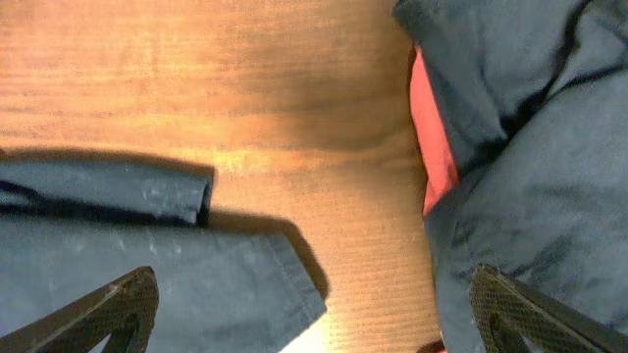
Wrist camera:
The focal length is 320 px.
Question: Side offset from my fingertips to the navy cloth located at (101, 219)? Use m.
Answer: left by 0.15 m

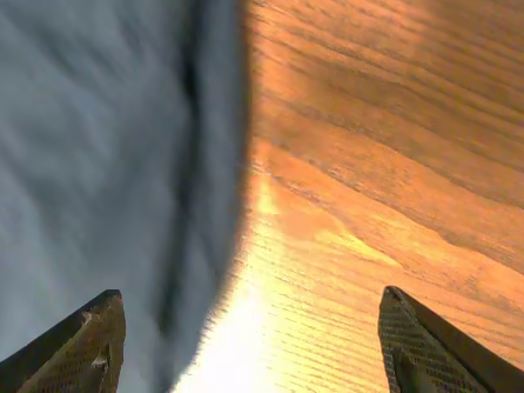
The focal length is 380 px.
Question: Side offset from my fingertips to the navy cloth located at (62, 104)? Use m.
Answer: left by 0.09 m

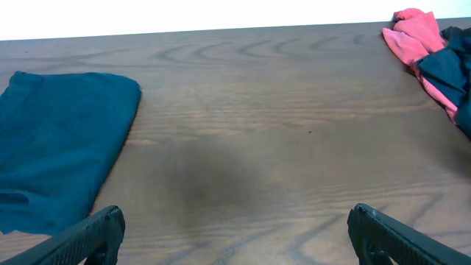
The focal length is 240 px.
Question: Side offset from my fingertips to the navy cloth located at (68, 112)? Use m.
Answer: left by 0.30 m

